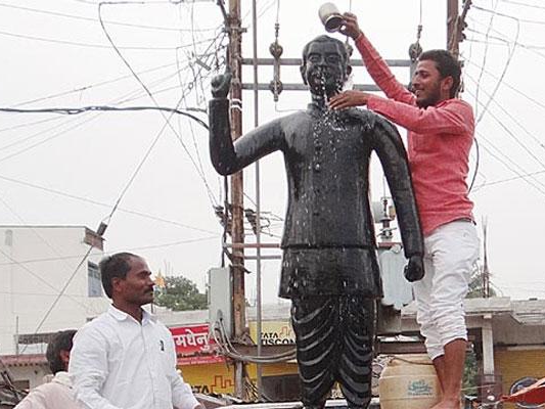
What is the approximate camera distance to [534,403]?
35.7ft

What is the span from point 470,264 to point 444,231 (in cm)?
17

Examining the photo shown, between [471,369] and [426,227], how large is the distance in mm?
21729

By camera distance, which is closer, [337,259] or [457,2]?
[337,259]

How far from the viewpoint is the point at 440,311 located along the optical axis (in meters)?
4.03

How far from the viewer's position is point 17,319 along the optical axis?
107ft

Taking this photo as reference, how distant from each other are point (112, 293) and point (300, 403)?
1.19 metres

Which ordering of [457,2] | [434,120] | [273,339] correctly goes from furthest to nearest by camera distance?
[273,339], [457,2], [434,120]

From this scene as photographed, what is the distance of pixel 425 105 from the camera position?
4.35 m

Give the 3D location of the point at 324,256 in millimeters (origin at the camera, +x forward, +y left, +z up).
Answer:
(4225, -216, -214)

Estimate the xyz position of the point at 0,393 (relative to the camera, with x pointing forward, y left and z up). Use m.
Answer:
(12.33, 3.27, -2.27)

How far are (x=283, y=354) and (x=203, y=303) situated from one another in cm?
2618

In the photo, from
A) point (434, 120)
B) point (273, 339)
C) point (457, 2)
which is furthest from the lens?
point (273, 339)

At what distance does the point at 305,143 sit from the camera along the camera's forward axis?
4.39 meters

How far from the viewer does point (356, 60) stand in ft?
37.1

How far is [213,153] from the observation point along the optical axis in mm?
4420

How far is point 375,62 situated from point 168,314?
19517 mm

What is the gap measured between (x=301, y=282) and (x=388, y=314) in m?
7.24

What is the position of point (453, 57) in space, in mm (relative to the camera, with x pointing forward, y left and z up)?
(4468, -792, 642)

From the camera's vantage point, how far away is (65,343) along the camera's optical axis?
4987 mm

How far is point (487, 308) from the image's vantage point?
18.8m

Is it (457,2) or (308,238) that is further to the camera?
(457,2)

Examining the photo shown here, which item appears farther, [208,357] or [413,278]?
[208,357]
